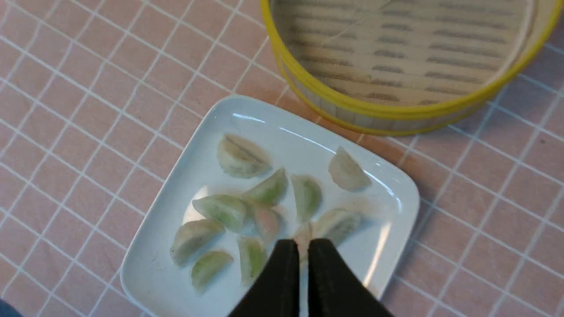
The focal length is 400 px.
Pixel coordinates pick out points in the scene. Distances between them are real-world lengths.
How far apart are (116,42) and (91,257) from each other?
239 millimetres

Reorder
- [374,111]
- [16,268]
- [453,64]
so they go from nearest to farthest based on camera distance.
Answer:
[374,111]
[453,64]
[16,268]

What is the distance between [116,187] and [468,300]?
0.37 m

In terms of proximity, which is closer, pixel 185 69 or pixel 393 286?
pixel 393 286

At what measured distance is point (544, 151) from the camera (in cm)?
39.0

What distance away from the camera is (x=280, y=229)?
39.9cm

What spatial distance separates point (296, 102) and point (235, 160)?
0.303ft

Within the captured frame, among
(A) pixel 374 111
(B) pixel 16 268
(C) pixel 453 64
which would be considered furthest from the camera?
(B) pixel 16 268

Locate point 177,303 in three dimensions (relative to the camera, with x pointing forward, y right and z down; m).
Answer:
(0.400, -0.113, 0.138)

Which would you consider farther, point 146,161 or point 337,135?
point 146,161

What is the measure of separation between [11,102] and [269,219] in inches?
13.01

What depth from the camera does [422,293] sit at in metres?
0.38

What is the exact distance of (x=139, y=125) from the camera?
43.8 centimetres

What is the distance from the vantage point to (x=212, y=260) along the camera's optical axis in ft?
1.30

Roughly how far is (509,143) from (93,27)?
1.521 ft

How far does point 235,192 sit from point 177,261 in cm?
9.0

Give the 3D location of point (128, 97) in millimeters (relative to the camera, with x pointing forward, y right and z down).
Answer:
(443, -178, -75)

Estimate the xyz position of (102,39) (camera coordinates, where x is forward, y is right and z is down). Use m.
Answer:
(0.454, -0.213, -0.142)

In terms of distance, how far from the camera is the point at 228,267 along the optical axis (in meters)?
0.40

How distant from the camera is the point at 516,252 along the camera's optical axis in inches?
15.00

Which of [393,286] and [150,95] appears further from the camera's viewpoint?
[150,95]

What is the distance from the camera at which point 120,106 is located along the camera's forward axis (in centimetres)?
44.3

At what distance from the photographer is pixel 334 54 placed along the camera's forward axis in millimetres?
393
